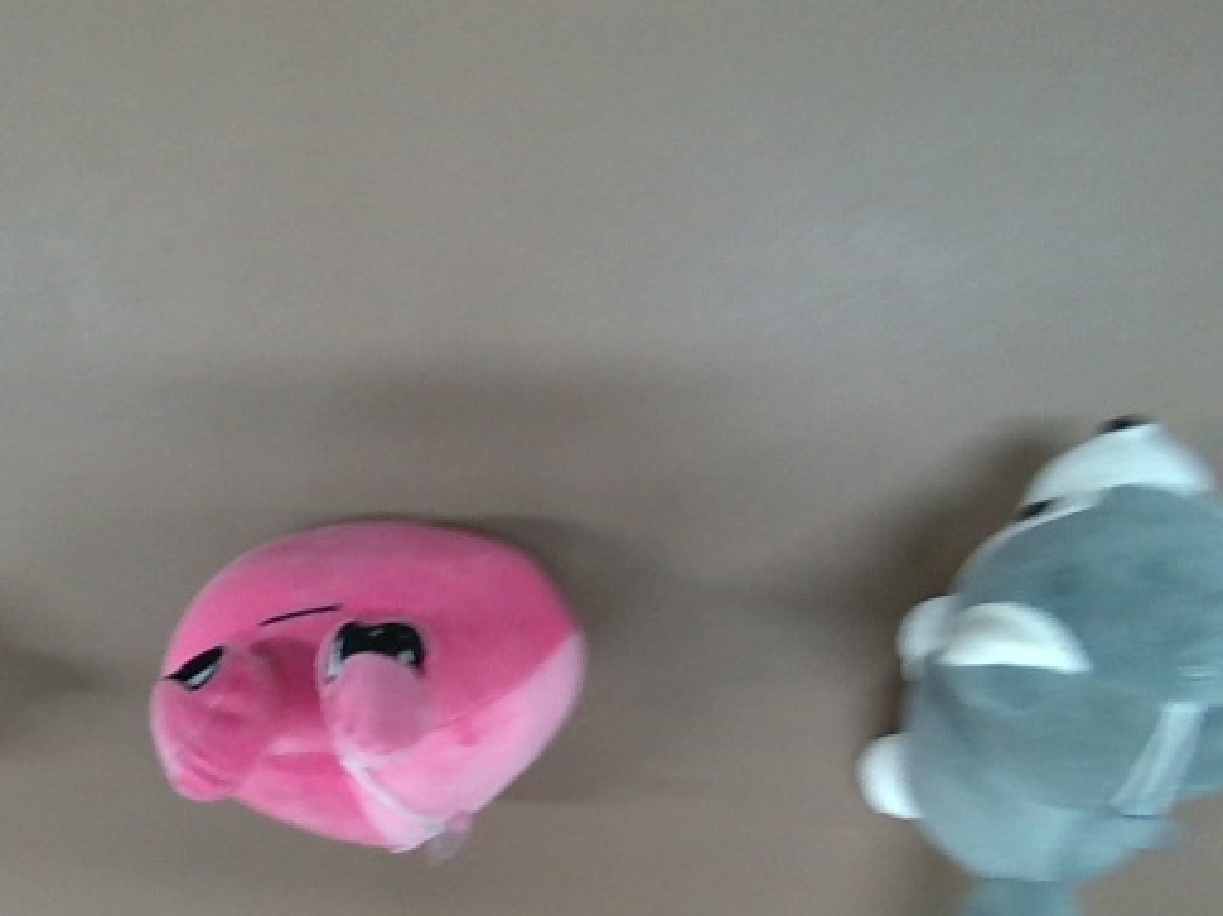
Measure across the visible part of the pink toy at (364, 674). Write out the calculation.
True size ≈ 16.7 cm
Opposite edges: (183, 622), (556, 730)
Size in pixels = √((556 - 183)² + (730 - 622)²) = 388 px
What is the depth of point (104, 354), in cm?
51.1
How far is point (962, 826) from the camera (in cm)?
40.8
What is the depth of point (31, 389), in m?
0.526
